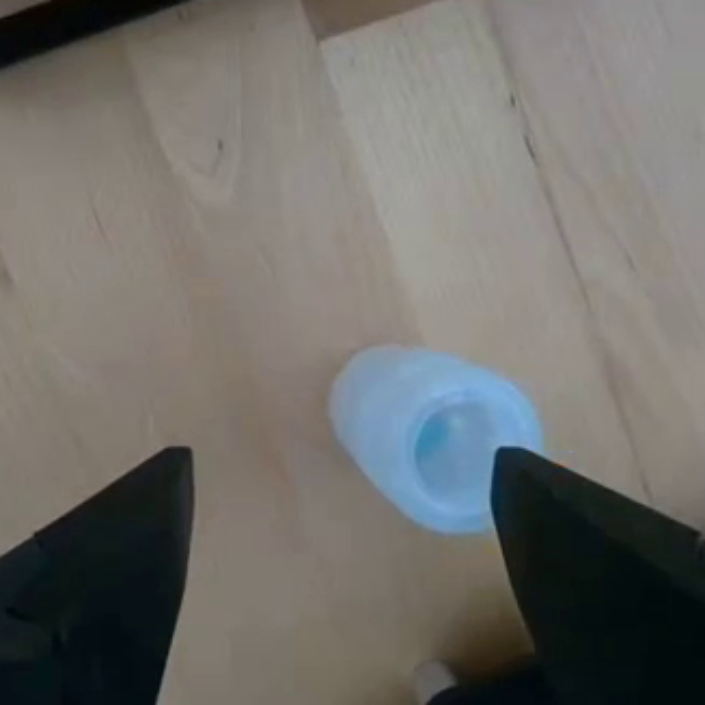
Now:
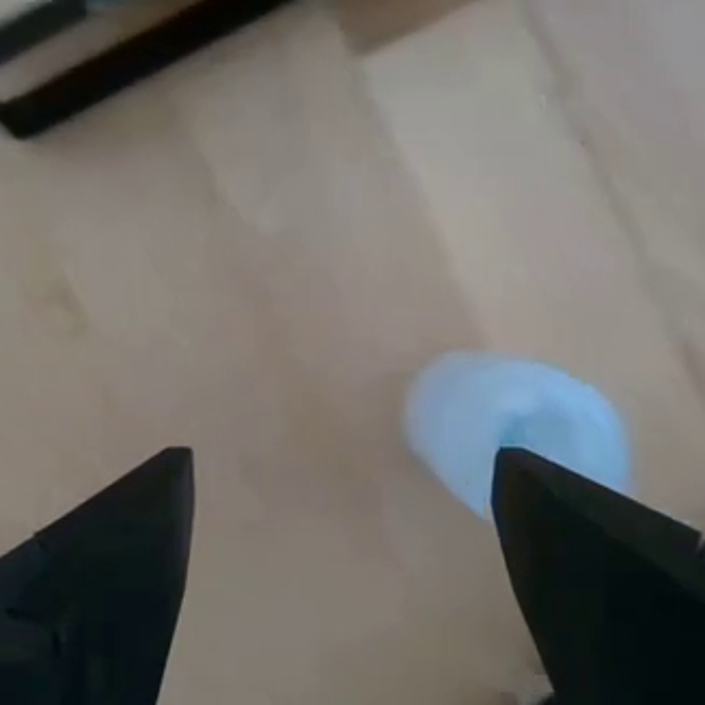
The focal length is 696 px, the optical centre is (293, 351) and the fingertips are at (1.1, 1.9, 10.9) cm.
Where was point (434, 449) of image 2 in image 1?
[360, 438]
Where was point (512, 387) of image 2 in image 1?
[441, 382]
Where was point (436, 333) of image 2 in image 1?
[369, 323]
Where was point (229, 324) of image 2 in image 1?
[163, 296]
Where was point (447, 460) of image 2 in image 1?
[373, 450]
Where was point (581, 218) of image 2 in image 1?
[520, 225]
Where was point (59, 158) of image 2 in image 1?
out of view
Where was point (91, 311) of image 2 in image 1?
[20, 267]
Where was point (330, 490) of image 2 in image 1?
[252, 473]
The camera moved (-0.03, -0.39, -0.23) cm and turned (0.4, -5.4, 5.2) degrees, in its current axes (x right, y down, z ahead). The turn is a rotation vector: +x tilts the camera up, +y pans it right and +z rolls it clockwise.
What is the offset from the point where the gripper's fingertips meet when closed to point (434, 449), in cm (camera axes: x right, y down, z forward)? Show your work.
Same point in image 1: (360, 438)
Lens distortion: small
With the camera's turn undone = (360, 438) rotated by (-0.4, 5.4, -5.2) degrees = (435, 435)
Parallax in y = 435 - 449 = -14 px
Pixels from centre = 435 - 351 = 84 px
Depth = (focal length * move down - pixels from centre * move ahead) / parallax = (696 * (-0.39) - 84 * (-0.23)) / (-14) = (-271.44 - (-19.32)) / (-14) = -252.12 / (-14) = 18.0 cm
Right of the camera = (x - centre x) * depth / focal length = (434 - 293) * 18.0 / 696 = 3.6 cm
Down from the camera = (y - centre y) * depth / focal length = (449 - 351) * 18.0 / 696 = 2.5 cm
From the fingertips = (right, down, depth) - fingertips = (3.6, 2.5, 18.0) - (1.1, 1.9, 10.9) = (2.5, 0.6, 7.1) cm
If I closed now, would that point be between the fingertips? no
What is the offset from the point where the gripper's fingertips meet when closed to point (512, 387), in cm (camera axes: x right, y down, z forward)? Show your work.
Same point in image 1: (441, 382)
Lens distortion: small
With the camera's turn undone = (441, 382) rotated by (-0.4, 5.4, -5.2) degrees = (514, 371)
Parallax in y = 371 - 387 = -16 px
Pixels from centre = 371 - 351 = 20 px
Depth = (focal length * move down - pixels from centre * move ahead) / parallax = (696 * (-0.39) - 20 * (-0.23)) / (-16) = (-271.44 - (-4.6)) / (-16) = -266.84 / (-16) = 16.7 cm
Right of the camera = (x - centre x) * depth / focal length = (512 - 293) * 16.7 / 696 = 5.3 cm
Down from the camera = (y - centre y) * depth / focal length = (387 - 351) * 16.7 / 696 = 0.9 cm
From the fingertips = (right, down, depth) - fingertips = (5.3, 0.9, 16.7) - (1.1, 1.9, 10.9) = (4.2, -1.0, 5.8) cm
If I closed now, would that point be between the fingertips? no
